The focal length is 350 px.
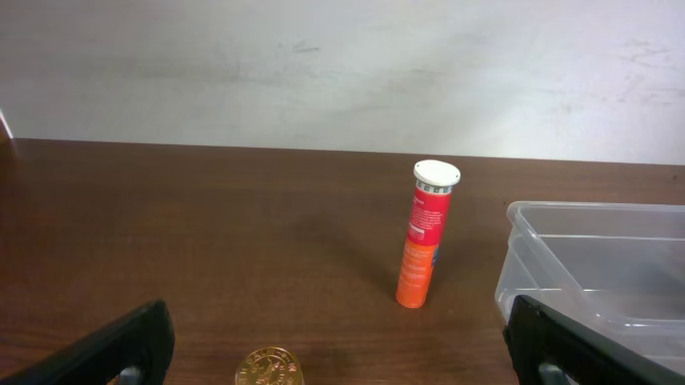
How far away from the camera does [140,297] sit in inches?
12.39

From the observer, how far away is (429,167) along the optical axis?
0.264m

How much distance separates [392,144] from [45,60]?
0.583 meters

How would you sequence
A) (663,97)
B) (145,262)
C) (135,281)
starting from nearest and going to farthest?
(135,281), (145,262), (663,97)

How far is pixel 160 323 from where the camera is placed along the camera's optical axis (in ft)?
0.292

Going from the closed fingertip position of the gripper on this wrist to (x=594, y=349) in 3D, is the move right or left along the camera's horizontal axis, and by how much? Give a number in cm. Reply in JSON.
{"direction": "right", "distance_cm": 4.9}

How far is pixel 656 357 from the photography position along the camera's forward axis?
0.200 meters

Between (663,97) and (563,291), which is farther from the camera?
(663,97)

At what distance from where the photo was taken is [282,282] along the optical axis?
13.40 inches

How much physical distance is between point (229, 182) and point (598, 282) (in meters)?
0.465

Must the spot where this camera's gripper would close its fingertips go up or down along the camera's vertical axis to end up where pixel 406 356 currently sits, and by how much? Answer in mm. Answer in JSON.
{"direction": "down", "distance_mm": 97}

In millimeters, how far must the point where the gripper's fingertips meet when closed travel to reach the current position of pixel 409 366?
207

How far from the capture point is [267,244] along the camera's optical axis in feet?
1.282

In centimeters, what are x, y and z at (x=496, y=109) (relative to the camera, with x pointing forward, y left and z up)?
(59.8, -26.4, 14.4)

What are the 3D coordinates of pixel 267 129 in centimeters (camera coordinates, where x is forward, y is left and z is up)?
(61.1, 13.4, 11.1)

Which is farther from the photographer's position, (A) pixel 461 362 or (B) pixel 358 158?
(B) pixel 358 158

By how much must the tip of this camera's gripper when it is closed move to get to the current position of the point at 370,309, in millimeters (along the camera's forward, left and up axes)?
(220, -26, -72)

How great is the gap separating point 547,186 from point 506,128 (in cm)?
12.8

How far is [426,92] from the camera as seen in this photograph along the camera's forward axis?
582mm

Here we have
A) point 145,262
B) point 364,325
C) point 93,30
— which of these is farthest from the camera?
point 93,30

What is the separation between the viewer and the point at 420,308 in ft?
1.049

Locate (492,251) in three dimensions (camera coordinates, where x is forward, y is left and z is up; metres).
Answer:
(0.398, -0.172, -0.068)

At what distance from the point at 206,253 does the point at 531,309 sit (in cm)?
34.7

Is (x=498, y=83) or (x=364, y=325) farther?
(x=498, y=83)

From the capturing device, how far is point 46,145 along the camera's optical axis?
1.937 feet

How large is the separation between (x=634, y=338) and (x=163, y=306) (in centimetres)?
23.5

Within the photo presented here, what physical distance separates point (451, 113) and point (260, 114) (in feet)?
1.077
